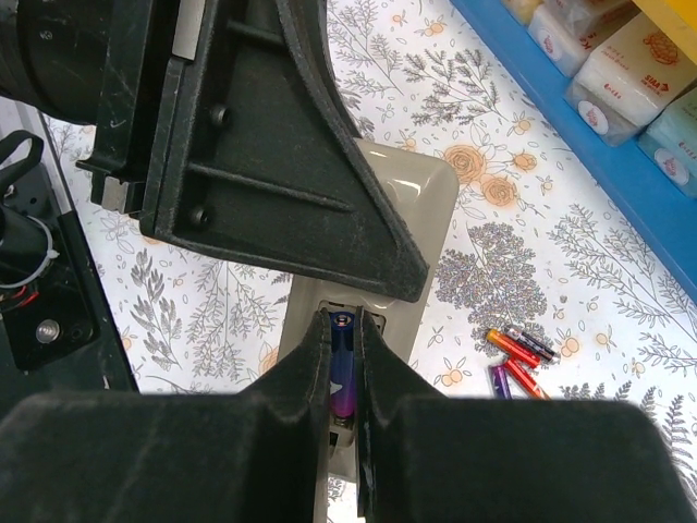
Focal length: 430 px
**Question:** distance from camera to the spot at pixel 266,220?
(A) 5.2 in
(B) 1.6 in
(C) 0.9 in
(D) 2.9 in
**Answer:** A

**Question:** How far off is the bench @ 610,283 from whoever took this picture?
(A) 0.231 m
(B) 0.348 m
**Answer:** B

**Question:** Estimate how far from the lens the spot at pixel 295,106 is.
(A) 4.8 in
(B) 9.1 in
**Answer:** A

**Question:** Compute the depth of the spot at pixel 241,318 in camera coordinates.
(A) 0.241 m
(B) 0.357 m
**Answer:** B

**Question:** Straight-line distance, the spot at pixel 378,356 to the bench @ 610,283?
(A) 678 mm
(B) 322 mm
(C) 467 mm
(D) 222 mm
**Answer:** B

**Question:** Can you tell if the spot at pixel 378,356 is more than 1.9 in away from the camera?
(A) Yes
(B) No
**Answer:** A

